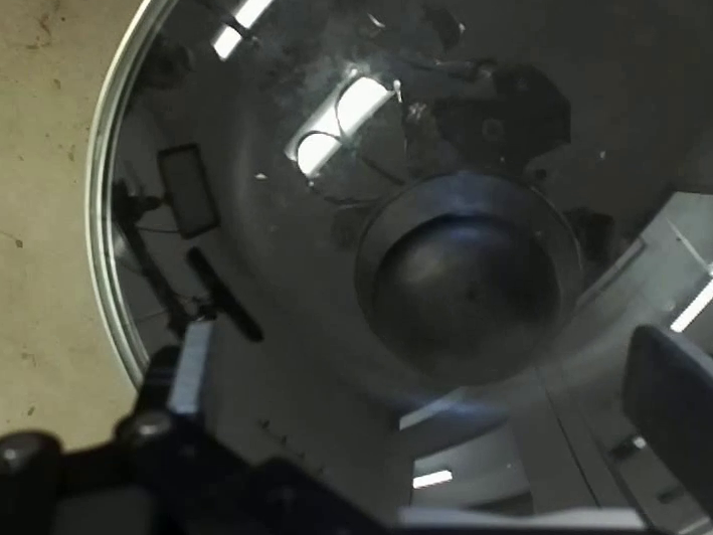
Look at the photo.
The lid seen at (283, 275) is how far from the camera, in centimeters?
34.3 centimeters

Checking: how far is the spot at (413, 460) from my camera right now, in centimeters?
33.2 centimeters

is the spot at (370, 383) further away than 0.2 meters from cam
Yes

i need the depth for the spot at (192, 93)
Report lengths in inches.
11.1 inches

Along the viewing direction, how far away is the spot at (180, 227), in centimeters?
30.5 centimeters

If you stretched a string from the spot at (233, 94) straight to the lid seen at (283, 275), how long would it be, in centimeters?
8.8 centimeters

